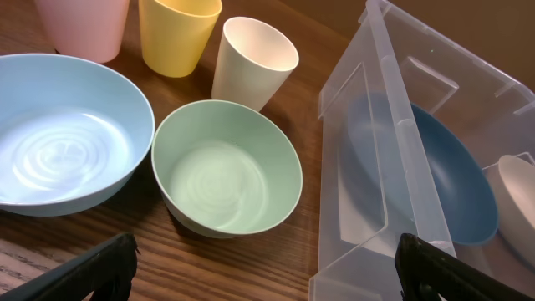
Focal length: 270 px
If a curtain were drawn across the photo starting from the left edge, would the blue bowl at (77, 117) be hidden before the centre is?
yes
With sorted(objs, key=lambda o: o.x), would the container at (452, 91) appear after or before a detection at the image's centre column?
after
